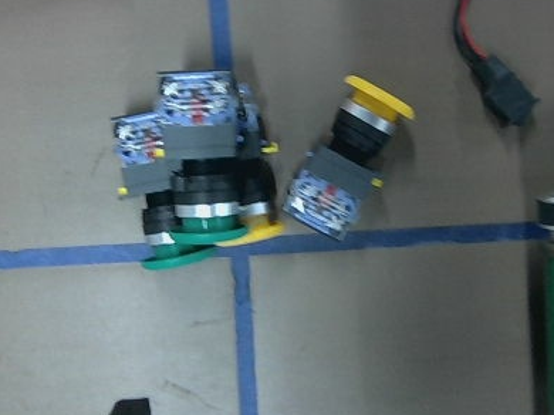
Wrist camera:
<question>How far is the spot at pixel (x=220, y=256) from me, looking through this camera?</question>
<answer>approximately 36.0 centimetres</answer>
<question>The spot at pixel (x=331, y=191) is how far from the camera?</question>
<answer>approximately 32.8 centimetres</answer>
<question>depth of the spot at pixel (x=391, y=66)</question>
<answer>approximately 34.8 centimetres</answer>
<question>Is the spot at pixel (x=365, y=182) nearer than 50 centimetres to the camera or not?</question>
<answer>yep</answer>
